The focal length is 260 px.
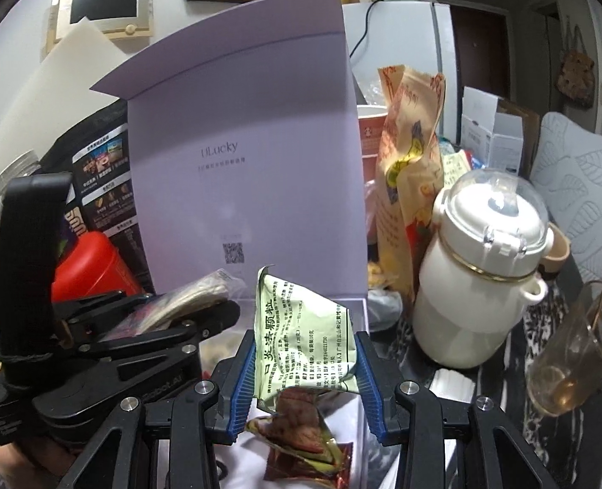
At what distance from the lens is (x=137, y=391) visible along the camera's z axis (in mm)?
74

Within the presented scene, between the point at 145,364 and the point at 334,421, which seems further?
the point at 334,421

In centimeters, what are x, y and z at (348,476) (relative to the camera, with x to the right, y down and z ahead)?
(3.4, 16.8, 13.1)

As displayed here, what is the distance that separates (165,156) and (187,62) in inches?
3.56

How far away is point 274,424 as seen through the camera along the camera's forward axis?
142 millimetres

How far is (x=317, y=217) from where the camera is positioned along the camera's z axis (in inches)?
7.80

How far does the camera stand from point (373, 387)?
3.05 inches

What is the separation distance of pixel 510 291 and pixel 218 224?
22.5 cm

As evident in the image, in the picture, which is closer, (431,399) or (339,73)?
(431,399)

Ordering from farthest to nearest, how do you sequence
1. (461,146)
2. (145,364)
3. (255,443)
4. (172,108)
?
(461,146), (172,108), (255,443), (145,364)

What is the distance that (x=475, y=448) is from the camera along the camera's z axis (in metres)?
0.044

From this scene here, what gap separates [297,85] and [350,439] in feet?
0.916

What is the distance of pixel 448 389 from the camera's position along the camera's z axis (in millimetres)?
161

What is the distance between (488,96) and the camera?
39.0 cm

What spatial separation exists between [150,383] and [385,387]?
0.296 ft

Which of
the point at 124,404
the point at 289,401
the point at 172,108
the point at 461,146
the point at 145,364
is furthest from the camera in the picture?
the point at 461,146

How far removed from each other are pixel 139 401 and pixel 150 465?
0.88 inches

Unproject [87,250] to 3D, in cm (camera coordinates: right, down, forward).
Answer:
(-20.4, 0.0, 18.7)

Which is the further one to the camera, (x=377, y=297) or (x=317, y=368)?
(x=377, y=297)

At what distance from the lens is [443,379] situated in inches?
6.64

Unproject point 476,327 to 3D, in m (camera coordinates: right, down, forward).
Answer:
(0.120, 0.054, 0.142)

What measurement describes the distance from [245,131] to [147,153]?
10.7 centimetres

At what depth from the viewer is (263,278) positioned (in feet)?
0.401
